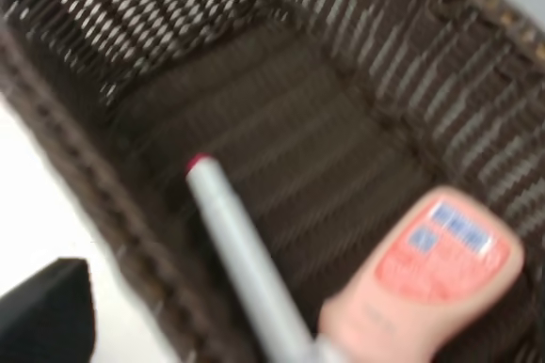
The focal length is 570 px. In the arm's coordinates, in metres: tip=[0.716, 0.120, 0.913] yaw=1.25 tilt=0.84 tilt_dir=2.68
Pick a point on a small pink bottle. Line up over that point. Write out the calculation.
Small pink bottle: at (433, 278)
Spot straight below the gripper: (249, 342)
Error right in the picture ≈ 0.078 m
Error up in the picture ≈ 0.027 m
Picture right, in the arm's axes = (cos(yaw), sin(yaw)) = (cos(1.25), sin(1.25)) = (0.315, 0.949)
Picture up, in the arm's axes = (-sin(yaw), cos(yaw)) = (-0.949, 0.315)
Move = error right * picture right + error up * picture up = 0.078 * (0.315, 0.949) + 0.027 * (-0.949, 0.315) = (-0.001, 0.083) m
Target = tip + move = (0.716, 0.120) + (-0.001, 0.083) = (0.715, 0.203) m
Distance to move = sqrt((-0.001)^2 + 0.083^2) = 0.083 m
Lined up to begin with (within 0.02 m)? 0.083 >= 0.02, so no
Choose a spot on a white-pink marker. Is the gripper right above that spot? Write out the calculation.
White-pink marker: at (240, 250)
Spot straight below the gripper: (249, 342)
Error right in the picture ≈ -0.005 m
Error up in the picture ≈ 0.038 m
Picture right, in the arm's axes = (cos(yaw), sin(yaw)) = (cos(1.25), sin(1.25)) = (0.315, 0.949)
Picture up, in the arm's axes = (-sin(yaw), cos(yaw)) = (-0.949, 0.315)
Move = error right * picture right + error up * picture up = -0.005 * (0.315, 0.949) + 0.038 * (-0.949, 0.315) = (-0.038, 0.007) m
Target = tip + move = (0.716, 0.120) + (-0.038, 0.007) = (0.678, 0.127) m
Distance to move = sqrt((-0.038)^2 + 0.007^2) = 0.039 m
Lined up (within 0.02 m)? 0.039 >= 0.02, so no
